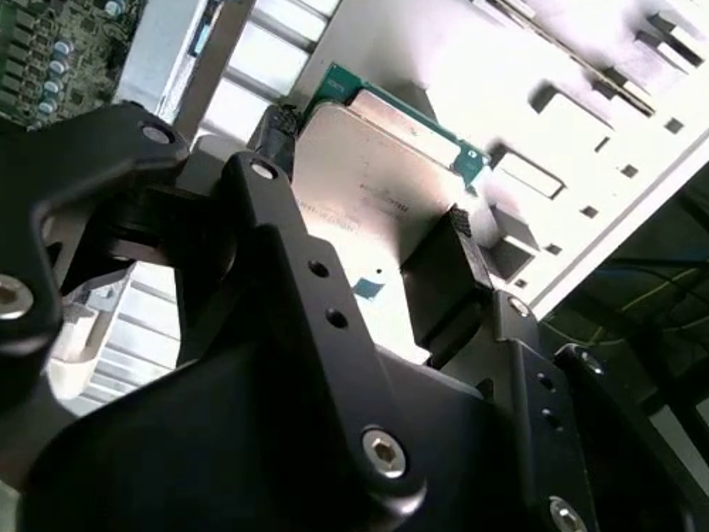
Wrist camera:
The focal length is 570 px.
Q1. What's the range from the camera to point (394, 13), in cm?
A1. Approximately 34.6 centimeters

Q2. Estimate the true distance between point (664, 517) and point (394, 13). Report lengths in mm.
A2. Approximately 317 millimeters

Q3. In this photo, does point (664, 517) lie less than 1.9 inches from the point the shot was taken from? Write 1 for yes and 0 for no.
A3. 0

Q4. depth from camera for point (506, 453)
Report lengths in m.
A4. Approximately 0.088 meters

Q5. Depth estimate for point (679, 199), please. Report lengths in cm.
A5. Approximately 134.9 centimeters

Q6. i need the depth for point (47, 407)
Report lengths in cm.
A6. Approximately 6.5 centimeters

